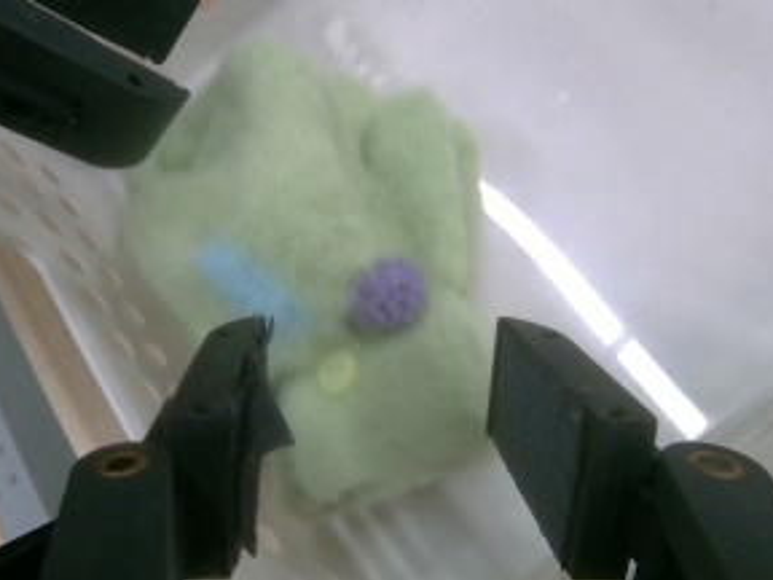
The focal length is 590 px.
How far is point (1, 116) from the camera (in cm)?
11.0
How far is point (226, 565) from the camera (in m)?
0.07
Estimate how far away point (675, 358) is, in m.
0.15
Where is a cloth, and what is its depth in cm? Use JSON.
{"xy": [323, 202], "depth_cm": 12.0}
